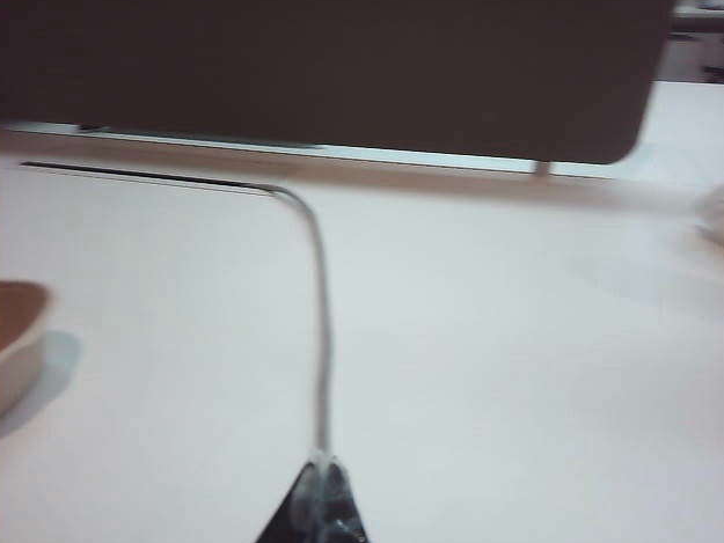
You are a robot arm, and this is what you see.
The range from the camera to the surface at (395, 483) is 0.275 metres.
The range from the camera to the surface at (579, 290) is 0.438 metres.
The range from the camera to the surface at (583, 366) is 0.353 metres.
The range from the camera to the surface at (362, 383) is 0.340 metres.
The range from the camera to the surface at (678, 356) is 0.362 metres.
